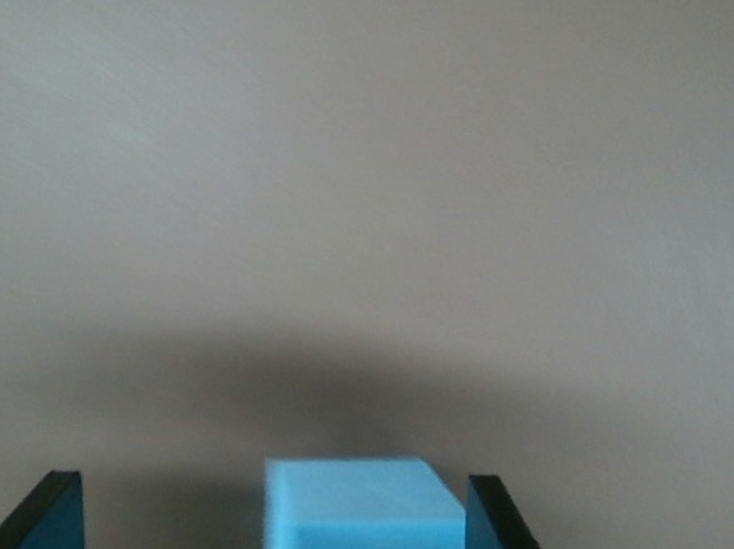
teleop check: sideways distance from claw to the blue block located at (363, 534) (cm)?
right by 2.2 cm

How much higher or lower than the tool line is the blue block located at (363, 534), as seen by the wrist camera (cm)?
down by 0.9 cm

